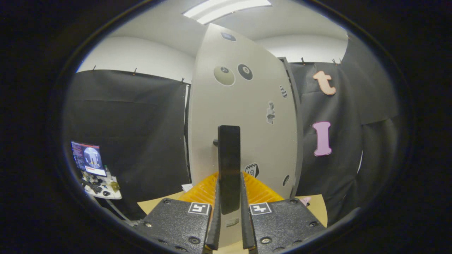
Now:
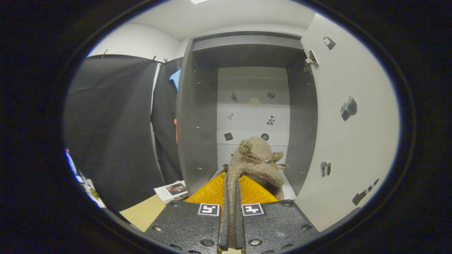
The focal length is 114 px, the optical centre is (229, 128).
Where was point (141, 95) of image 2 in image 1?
[175, 111]
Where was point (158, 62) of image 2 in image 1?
[186, 84]
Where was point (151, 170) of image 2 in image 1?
[181, 174]
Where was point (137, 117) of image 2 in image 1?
[172, 129]
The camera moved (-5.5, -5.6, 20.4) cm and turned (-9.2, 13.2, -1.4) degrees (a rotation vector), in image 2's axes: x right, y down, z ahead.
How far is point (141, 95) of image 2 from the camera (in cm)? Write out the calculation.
Match in image 1: (175, 111)
Lens distortion: too large to triangulate
Depth ≈ 74.2 cm
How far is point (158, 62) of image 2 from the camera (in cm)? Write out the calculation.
Match in image 1: (186, 84)
Lens distortion: too large to triangulate
Depth ≈ 80.4 cm
